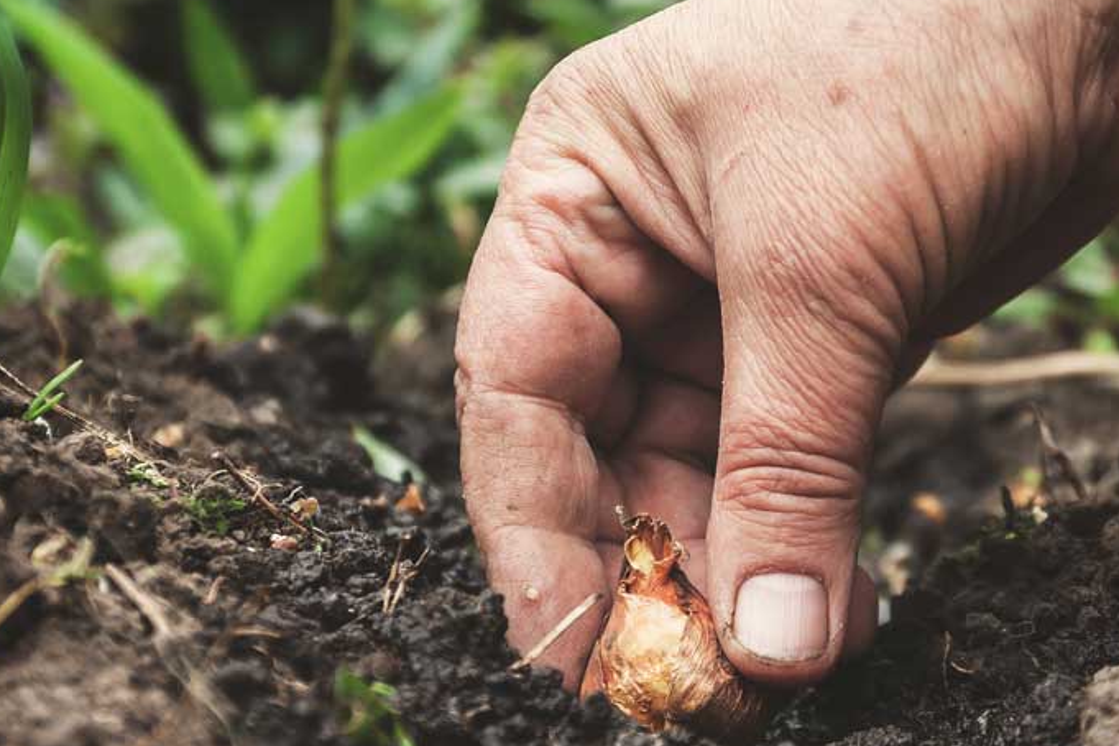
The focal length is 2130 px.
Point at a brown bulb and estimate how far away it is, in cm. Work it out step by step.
Location: (671, 648)
Edge pixels: (621, 516), (720, 743)
Span in pixels = √((720 − 621)² + (743 − 516)²) = 248 px
True span ≈ 3.4 cm
Distance = focal length × true span / span in pixels = 2130 × 3.4 / 248 = 29.2 cm
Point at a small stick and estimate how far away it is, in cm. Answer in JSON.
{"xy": [1093, 367], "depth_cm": 43.5}
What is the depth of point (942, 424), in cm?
44.1
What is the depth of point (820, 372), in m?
0.29
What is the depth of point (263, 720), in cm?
25.1
